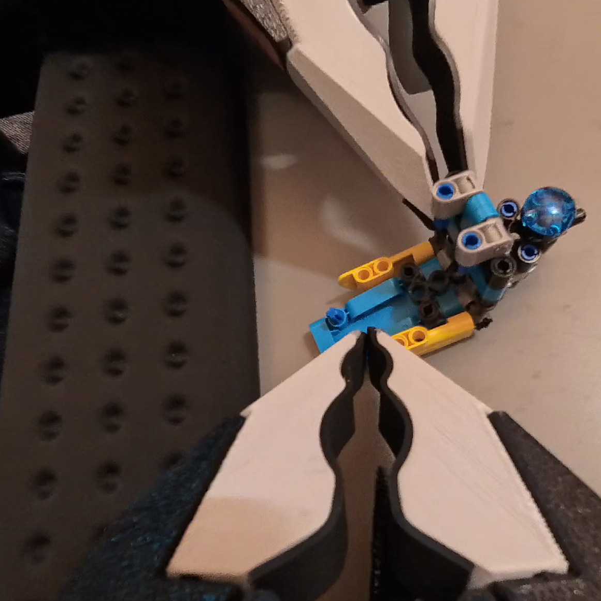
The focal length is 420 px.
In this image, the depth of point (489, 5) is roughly 5 in.
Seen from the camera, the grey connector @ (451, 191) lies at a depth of 5 in.
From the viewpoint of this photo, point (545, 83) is 8 in away.
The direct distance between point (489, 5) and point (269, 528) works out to 6 in.
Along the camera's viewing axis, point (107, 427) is 6 in out.
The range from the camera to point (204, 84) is 9 in.
